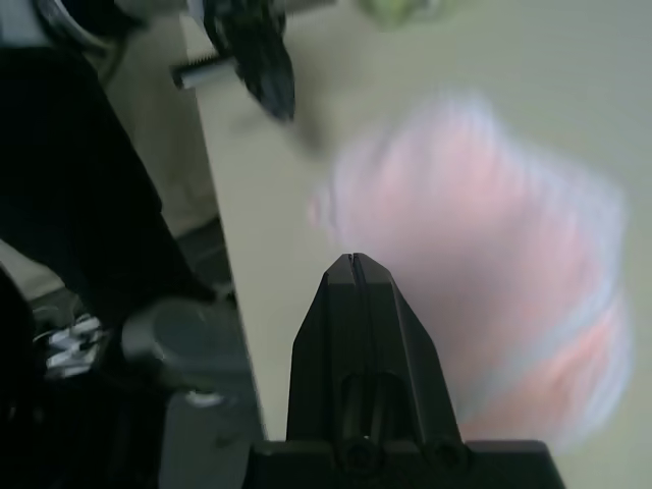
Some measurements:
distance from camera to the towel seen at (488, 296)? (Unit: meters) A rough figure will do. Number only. 0.21
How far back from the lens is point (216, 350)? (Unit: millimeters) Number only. 437
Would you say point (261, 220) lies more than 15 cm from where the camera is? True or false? true
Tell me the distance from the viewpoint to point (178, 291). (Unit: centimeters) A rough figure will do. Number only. 82
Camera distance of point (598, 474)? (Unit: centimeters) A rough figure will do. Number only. 16
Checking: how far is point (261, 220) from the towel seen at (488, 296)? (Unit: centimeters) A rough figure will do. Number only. 16
